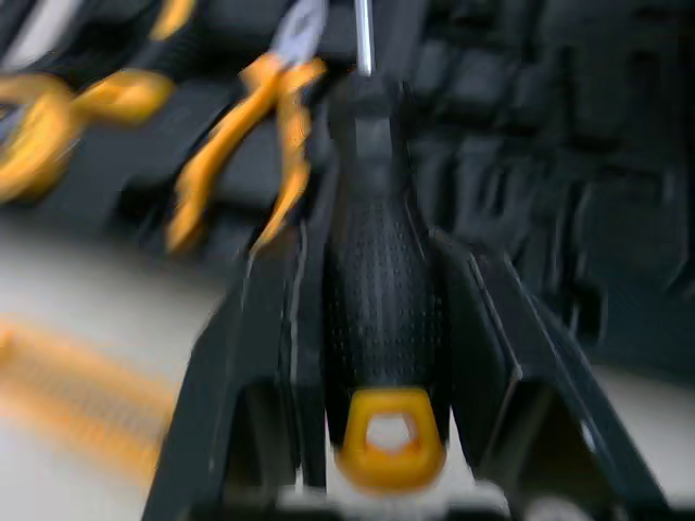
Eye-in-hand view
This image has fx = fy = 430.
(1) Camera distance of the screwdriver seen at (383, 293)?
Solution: Maybe 2.8 inches.
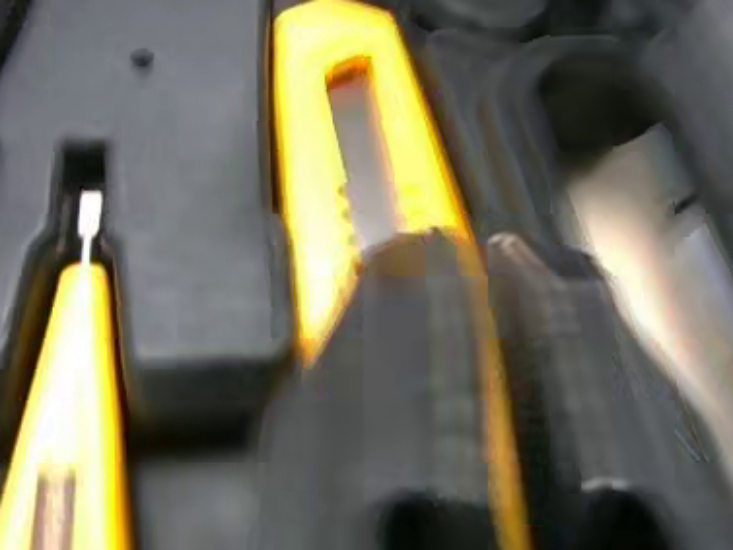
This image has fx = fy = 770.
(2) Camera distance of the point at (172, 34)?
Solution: Maybe 5.1 inches.
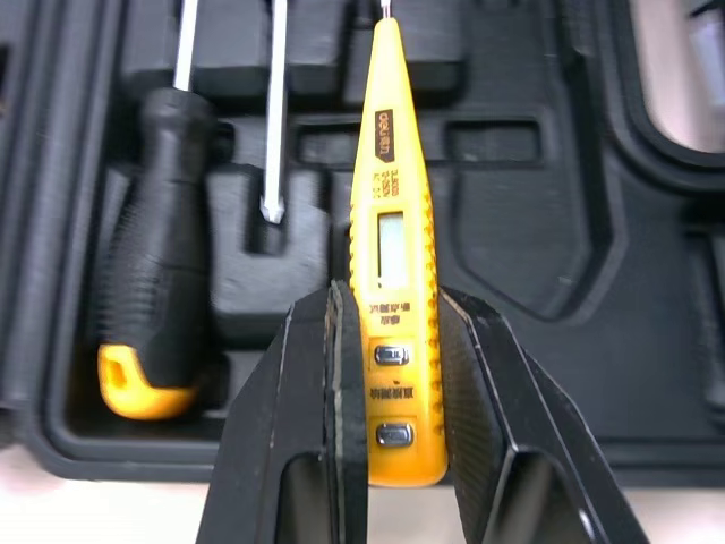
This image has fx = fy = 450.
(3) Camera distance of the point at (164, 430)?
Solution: Maybe 4.3 inches.
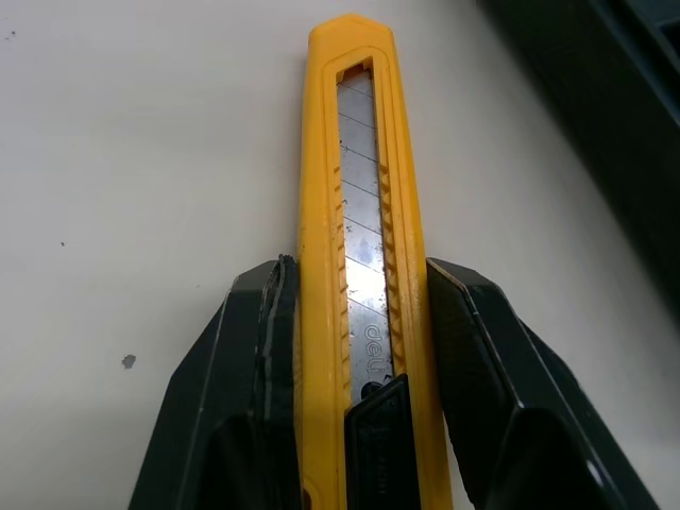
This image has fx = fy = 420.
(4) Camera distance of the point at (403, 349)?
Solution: Maybe 3.3 inches.
